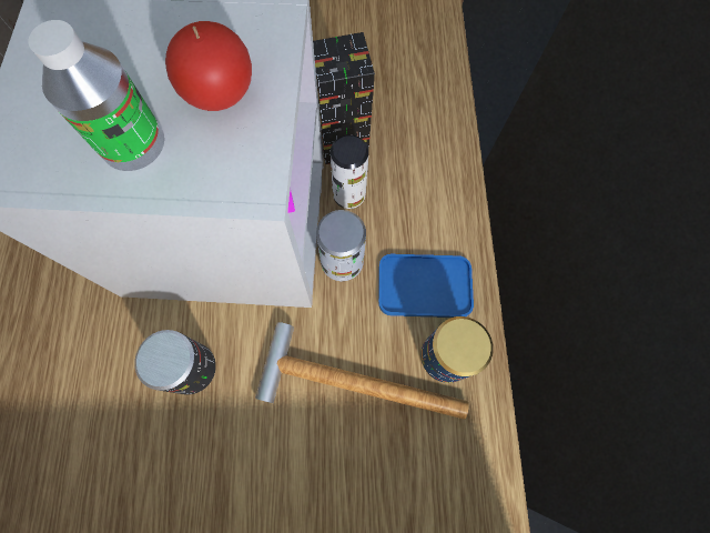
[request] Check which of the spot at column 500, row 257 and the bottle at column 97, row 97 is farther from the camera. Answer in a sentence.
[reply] Of the spot at column 500, row 257 and the bottle at column 97, row 97, the more distant from the viewpoint is the spot at column 500, row 257.
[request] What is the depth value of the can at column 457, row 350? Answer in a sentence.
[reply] From where the picture was taken, the can at column 457, row 350 is about 578 mm away.
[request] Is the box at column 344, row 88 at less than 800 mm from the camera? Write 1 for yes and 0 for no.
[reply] 1
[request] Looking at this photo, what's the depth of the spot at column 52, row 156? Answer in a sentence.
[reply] Measured from the camera, the spot at column 52, row 156 is 415 mm away.
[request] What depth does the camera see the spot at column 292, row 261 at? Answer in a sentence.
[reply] In camera coordinates, the spot at column 292, row 261 has a depth of 499 mm.
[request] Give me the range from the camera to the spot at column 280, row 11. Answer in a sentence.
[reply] The spot at column 280, row 11 has a depth from the camera of 469 mm.
